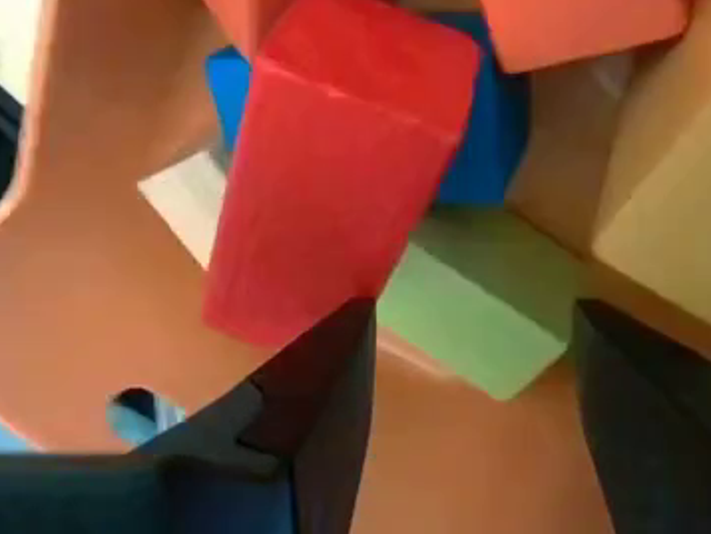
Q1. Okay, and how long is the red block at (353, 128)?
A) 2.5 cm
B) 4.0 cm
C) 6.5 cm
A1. C

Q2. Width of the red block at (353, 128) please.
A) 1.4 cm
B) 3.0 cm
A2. B

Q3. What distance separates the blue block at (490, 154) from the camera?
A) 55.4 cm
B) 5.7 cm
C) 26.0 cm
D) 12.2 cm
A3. D

